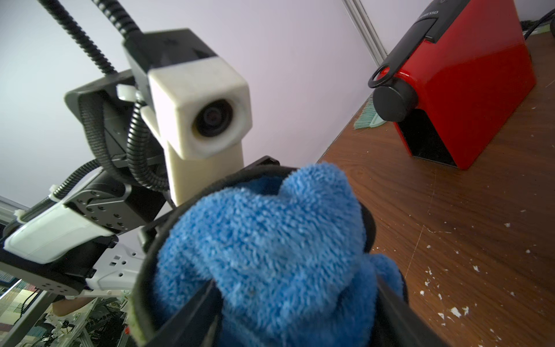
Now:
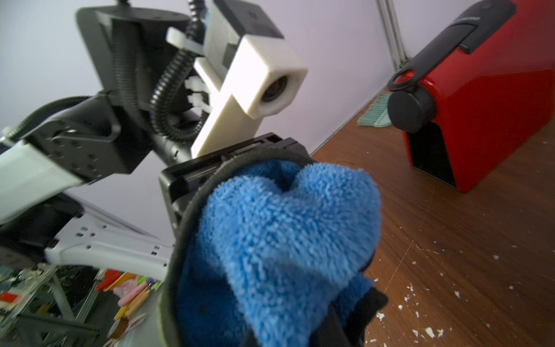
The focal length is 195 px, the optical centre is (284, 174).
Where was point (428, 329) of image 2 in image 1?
[453, 309]
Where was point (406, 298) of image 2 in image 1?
[426, 283]
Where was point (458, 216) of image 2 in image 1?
[464, 193]
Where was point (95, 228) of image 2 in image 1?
[126, 257]
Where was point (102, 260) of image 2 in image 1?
[130, 287]
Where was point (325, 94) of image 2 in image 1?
[319, 107]
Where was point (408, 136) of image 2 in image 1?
[399, 127]
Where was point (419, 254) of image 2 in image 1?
[432, 237]
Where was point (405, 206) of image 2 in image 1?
[411, 194]
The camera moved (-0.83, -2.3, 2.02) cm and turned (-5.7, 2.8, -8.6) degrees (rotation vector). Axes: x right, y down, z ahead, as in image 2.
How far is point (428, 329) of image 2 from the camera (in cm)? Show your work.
Same point in image 1: (453, 309)
Lens distortion: small, but non-square pixels can throw off triangulation
Depth by eye ≈ 24.4 cm
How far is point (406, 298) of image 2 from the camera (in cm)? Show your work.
Same point in image 1: (426, 283)
Lens distortion: small, but non-square pixels can throw off triangulation
Depth by eye ≈ 27.6 cm
